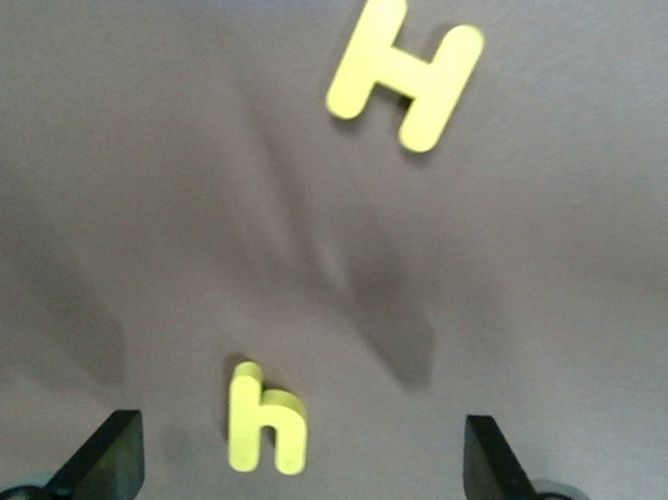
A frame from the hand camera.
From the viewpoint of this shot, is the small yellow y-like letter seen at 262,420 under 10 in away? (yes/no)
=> yes
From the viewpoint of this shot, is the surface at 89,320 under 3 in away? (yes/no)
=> no
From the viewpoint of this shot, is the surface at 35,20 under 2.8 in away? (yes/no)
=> no
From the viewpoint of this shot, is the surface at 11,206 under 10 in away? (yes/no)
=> yes
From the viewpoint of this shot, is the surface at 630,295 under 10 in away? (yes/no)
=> yes
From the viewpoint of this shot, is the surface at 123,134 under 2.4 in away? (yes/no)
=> no
